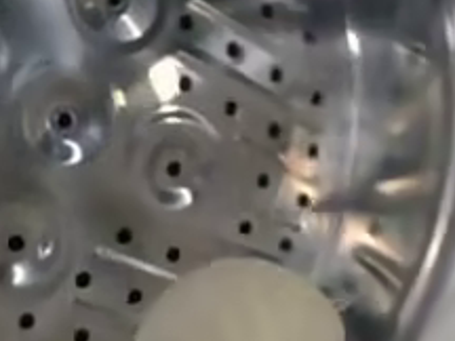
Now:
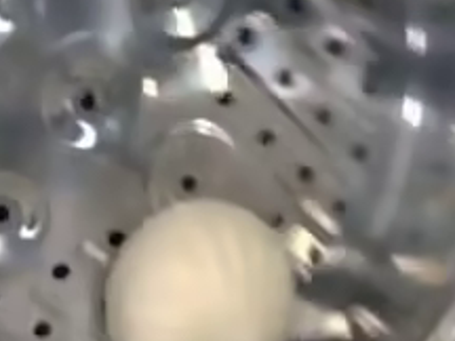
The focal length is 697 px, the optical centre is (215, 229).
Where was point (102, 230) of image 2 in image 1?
[109, 232]
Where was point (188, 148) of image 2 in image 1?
[165, 137]
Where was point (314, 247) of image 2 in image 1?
[302, 192]
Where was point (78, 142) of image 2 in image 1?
[69, 159]
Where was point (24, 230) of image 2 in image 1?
[41, 251]
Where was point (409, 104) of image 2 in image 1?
[352, 41]
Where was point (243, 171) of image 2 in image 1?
[219, 144]
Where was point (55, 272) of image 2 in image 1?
[78, 281]
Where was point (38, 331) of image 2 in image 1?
[78, 339]
